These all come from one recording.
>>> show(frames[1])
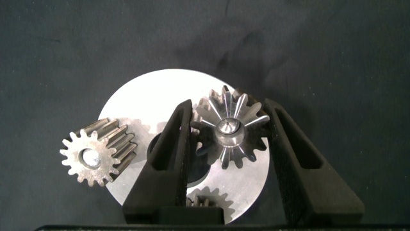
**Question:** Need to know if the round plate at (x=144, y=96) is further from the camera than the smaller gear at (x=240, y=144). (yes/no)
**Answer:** Yes.

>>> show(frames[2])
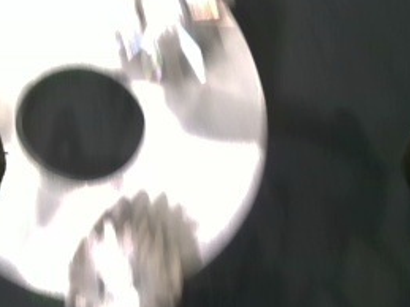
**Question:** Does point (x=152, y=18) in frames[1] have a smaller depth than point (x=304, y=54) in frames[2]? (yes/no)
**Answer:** Yes.

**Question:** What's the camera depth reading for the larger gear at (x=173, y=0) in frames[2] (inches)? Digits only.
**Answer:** 6.8

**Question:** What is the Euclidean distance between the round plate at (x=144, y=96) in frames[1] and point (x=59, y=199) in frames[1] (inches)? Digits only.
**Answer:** 5.4

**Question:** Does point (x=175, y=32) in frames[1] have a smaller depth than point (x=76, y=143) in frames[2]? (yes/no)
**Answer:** Yes.

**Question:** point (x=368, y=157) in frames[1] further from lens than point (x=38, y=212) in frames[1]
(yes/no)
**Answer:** No.

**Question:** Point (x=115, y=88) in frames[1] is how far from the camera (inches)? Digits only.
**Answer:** 6.2

